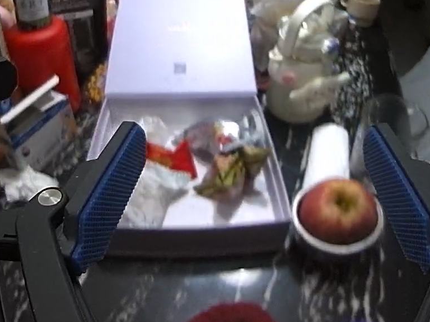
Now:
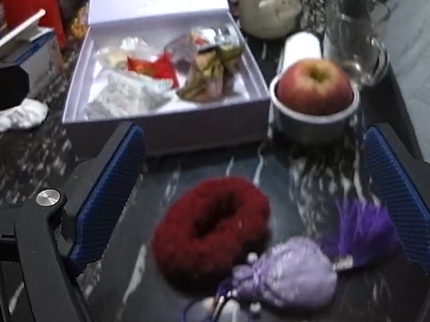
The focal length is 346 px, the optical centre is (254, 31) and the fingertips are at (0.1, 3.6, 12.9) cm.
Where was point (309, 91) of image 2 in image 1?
[333, 222]
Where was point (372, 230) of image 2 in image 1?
out of view
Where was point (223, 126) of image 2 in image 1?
[239, 237]
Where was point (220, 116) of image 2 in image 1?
[237, 232]
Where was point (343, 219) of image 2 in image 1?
out of view
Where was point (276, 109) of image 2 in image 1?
[297, 231]
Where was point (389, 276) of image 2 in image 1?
out of view
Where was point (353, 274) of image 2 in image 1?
out of view
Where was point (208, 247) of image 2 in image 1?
out of view
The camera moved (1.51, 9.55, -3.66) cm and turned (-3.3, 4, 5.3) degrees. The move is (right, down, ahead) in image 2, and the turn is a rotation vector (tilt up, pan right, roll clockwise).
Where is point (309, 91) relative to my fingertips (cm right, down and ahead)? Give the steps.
Same point in image 1: (333, 222)
Lens distortion: too large to triangulate
Depth by eye: about 33.0 cm
Right of the camera: about 5.4 cm
Down from the camera: about 5.8 cm
Offset = (right, down, depth) - fingertips = (5.4, 5.8, 33.0) - (0.1, 3.6, 12.9) = (5.3, 2.2, 20.1) cm
Between the fingers? no
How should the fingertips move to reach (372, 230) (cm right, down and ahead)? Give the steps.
Same point in image 1: out of view, so can't triangulate
Depth by eye: about 25.6 cm
Right of the camera: about 10.4 cm
Down from the camera: about 17.6 cm
Offset = (right, down, depth) - fingertips = (10.4, 17.6, 25.6) - (0.1, 3.6, 12.9) = (10.3, 14.0, 12.7) cm
Between the fingers? no
